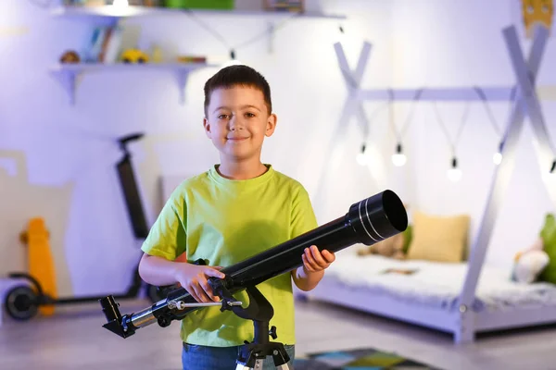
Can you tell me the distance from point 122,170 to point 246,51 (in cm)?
120

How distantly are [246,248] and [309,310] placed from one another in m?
3.85

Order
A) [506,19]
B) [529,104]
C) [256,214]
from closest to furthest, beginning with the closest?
[256,214] < [529,104] < [506,19]

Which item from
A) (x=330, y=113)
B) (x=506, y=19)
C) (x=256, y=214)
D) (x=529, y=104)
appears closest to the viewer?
(x=256, y=214)

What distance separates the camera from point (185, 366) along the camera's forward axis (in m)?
1.63

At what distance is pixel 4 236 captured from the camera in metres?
5.38

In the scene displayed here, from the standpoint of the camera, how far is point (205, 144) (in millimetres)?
5805

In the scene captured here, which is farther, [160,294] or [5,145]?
[5,145]

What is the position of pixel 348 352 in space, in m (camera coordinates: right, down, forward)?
(0.35, 0.83, 4.15)

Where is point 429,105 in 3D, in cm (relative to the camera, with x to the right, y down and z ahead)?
(108, -56, 598)

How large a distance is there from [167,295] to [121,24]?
4248mm

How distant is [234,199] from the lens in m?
1.59

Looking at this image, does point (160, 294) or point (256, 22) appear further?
point (256, 22)

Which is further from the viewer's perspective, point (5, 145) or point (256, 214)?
point (5, 145)

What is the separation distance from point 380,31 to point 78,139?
234 centimetres

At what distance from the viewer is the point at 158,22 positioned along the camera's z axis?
5.64m

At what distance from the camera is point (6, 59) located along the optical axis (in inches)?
211

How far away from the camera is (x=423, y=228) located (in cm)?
567

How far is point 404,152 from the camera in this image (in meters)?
6.25

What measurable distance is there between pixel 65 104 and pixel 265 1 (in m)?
1.55

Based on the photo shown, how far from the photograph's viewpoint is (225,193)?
5.27 feet

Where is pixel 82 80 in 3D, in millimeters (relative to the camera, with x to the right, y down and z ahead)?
(-1283, -688, 5492)

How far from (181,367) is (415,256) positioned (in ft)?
7.40
